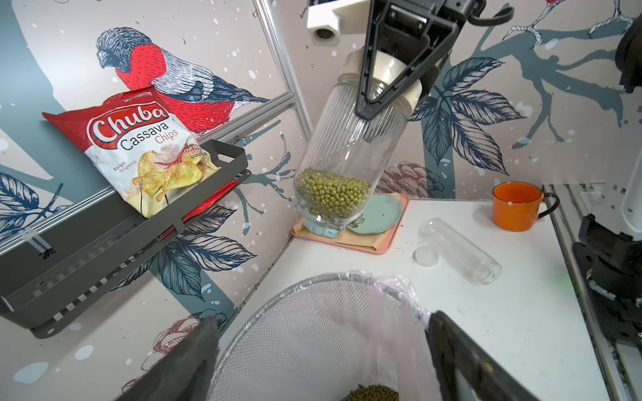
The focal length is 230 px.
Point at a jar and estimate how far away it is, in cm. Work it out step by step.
Location: (351, 146)
Opposite edges: (314, 130), (386, 164)
Size in pixels = √((386 − 314)² + (164 − 130)²) = 80 px
True size ≈ 7.2 cm
Distance = focal length × true size ÷ size in pixels = 230 × 7.2 ÷ 80 = 20.7 cm
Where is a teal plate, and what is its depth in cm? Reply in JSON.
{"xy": [382, 213], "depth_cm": 75.3}
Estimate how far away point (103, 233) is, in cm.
40.7
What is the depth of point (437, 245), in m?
0.599
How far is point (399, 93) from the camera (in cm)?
17.4
